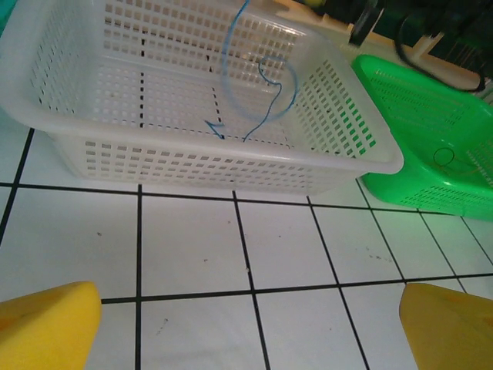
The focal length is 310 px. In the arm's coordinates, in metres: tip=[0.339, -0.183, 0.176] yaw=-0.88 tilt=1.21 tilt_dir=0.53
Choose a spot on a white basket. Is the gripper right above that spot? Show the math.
White basket: pixel (192, 166)
Going straight down, the gripper lands: below the picture
Error right in the picture ≈ -0.007 m
Error up in the picture ≈ 0.147 m
Picture right, in the arm's axes = (cos(yaw), sin(yaw)) = (cos(-0.88), sin(-0.88)) = (0.637, -0.771)
Picture up, in the arm's axes = (-sin(yaw), cos(yaw)) = (0.771, 0.637)
Move = error right * picture right + error up * picture up = -0.007 * (0.637, -0.771) + 0.147 * (0.771, 0.637) = (0.109, 0.099) m
Goal = tip + move = (0.339, -0.183) + (0.109, 0.099) = (0.448, -0.084) m
Length of the move = sqrt(0.109^2 + 0.099^2) = 0.147 m
Lined up (within 0.02 m)? 0.147 >= 0.02, so no
